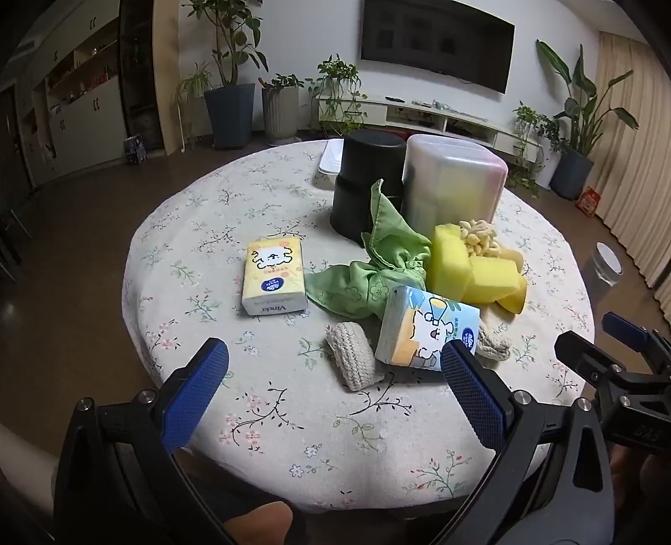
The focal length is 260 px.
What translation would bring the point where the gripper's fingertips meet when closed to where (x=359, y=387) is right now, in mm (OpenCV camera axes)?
(18, 49, 37)

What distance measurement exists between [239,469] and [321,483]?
56mm

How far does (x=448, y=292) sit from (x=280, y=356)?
0.468 ft

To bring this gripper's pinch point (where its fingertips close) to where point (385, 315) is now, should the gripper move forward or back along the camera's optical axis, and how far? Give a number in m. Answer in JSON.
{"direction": "forward", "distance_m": 0.049}

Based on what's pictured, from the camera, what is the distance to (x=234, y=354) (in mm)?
188

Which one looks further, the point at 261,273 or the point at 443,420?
the point at 261,273

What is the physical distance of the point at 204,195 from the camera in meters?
0.366

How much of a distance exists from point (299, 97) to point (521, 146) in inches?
76.36

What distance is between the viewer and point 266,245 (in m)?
0.244

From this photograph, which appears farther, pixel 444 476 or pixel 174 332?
pixel 174 332

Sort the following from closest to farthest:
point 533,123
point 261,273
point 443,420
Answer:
point 443,420
point 261,273
point 533,123

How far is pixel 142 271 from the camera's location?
0.799 feet

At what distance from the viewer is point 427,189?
0.779ft

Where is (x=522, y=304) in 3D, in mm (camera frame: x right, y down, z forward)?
(187, 36, 205)

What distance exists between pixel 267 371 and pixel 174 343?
0.292 feet

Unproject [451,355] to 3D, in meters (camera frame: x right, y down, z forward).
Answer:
(0.049, 0.037, 0.096)

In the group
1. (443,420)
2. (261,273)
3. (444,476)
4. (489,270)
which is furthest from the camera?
(261,273)

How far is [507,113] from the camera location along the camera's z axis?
1.707 m

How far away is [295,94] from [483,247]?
74.85 inches

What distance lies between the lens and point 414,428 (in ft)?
0.490

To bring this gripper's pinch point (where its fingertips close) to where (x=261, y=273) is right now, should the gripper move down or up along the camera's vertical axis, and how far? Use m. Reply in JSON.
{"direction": "up", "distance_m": 0.031}

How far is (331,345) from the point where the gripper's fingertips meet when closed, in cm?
6.0

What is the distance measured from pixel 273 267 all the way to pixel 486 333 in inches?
7.55

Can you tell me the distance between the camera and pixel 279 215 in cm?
33.1

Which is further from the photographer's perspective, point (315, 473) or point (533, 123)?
point (533, 123)

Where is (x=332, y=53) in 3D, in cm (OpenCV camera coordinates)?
(-1.0, -172.2, 154.3)

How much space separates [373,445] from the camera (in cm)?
14.1
